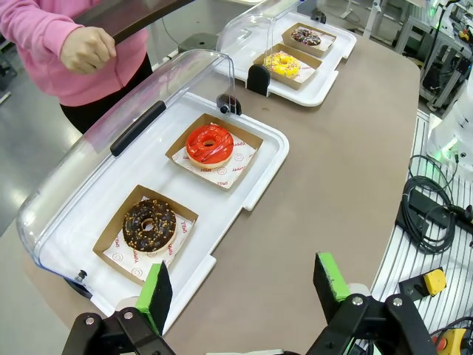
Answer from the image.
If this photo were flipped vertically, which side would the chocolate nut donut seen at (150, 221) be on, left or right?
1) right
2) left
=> 2)
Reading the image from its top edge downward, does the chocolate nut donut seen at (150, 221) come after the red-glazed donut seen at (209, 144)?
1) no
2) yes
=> 2)
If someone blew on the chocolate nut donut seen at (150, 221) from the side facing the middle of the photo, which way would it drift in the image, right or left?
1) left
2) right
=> 1)
